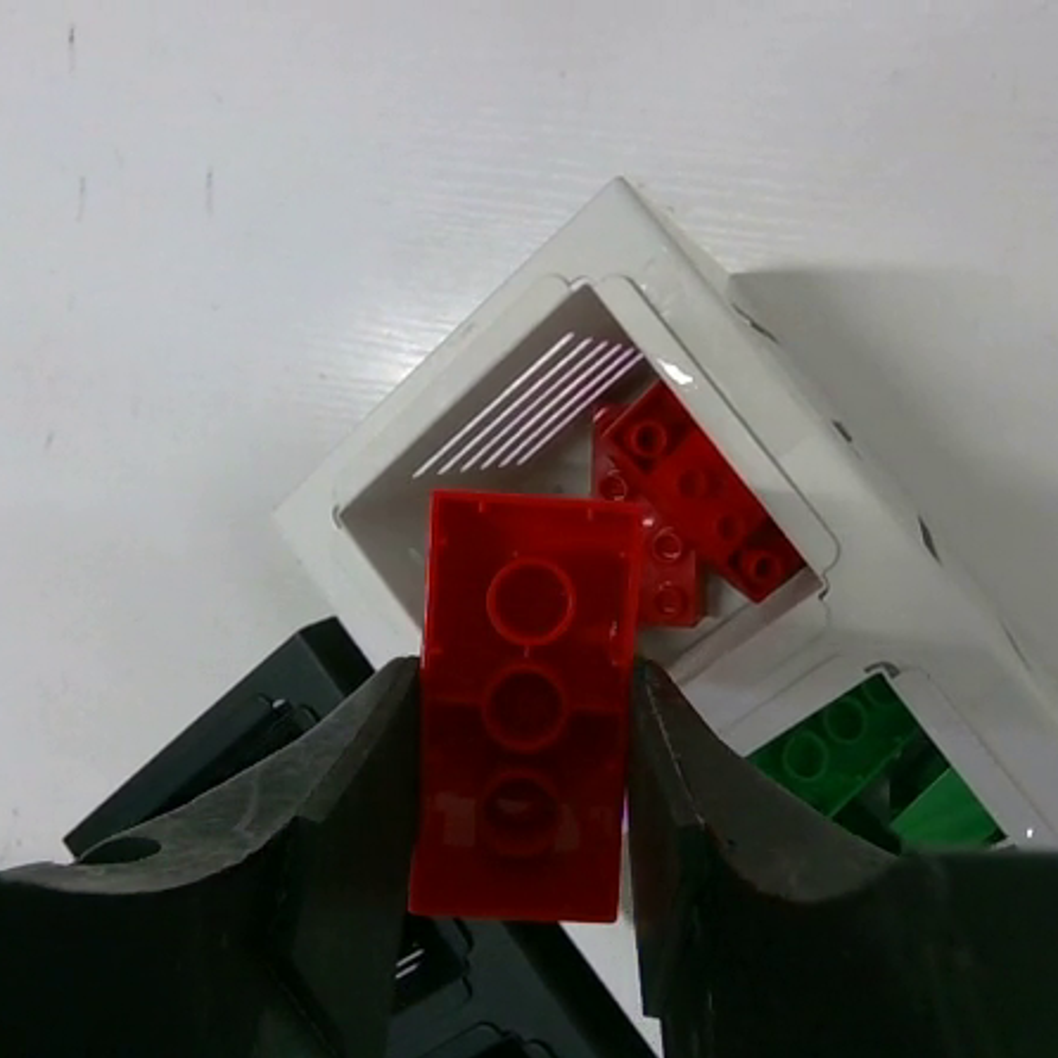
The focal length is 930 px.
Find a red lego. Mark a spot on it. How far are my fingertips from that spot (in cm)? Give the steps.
Where the fingertips would meet: at (522, 682), depth ≈ 14.9 cm
Red lego: at (530, 575), depth ≈ 13.6 cm
Ahead = object depth - fingertip depth = 13.6 - 14.9 = -1.3 cm
Right of the fingertips ≈ 0.2 cm
Down from the fingertips ≈ -1.7 cm
Straight-line distance = √(ahead² + right² + down²) = √((-1.3)² + 0.2² + (-1.7)²) = 2.1 cm
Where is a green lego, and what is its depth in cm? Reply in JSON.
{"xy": [857, 760], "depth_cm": 24.4}
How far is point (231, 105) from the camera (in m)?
0.344
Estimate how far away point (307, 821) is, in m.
0.084
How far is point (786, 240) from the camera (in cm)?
28.5
